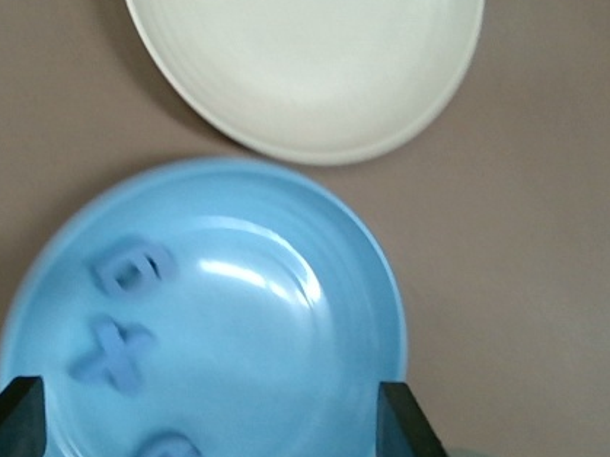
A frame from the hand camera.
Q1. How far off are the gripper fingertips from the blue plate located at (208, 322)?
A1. About 12.0cm

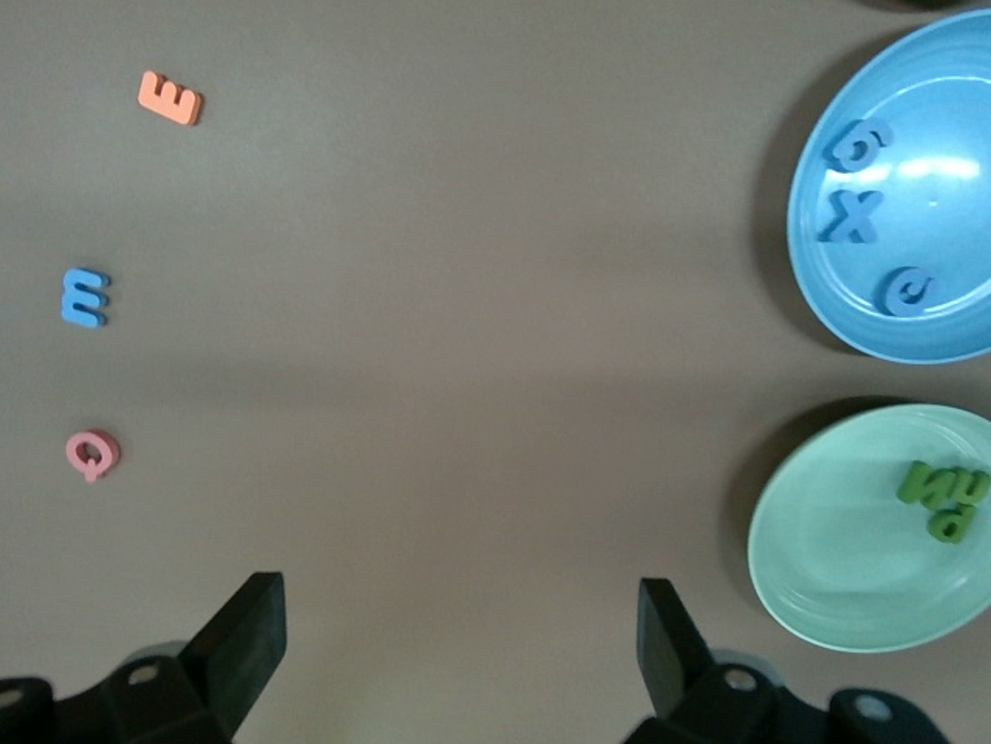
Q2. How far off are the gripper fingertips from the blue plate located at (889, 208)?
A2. About 36.7cm

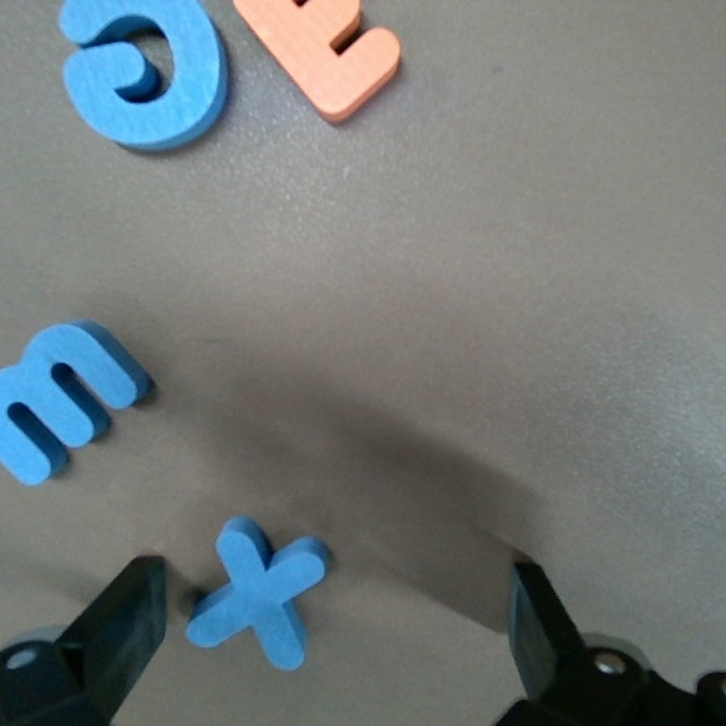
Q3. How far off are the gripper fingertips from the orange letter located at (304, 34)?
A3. About 13.7cm

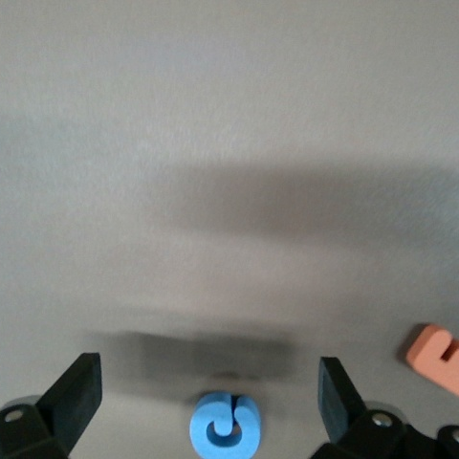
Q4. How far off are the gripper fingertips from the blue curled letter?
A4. About 2.2cm

